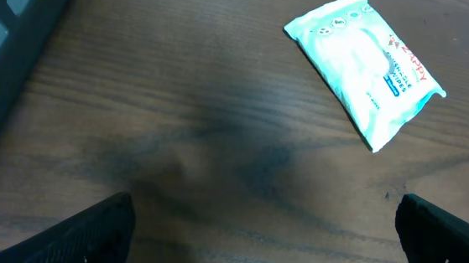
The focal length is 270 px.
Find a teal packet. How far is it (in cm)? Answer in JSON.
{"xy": [382, 83], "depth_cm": 20.4}
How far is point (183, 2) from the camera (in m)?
0.232
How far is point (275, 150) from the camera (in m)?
0.200
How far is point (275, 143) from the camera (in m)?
0.202
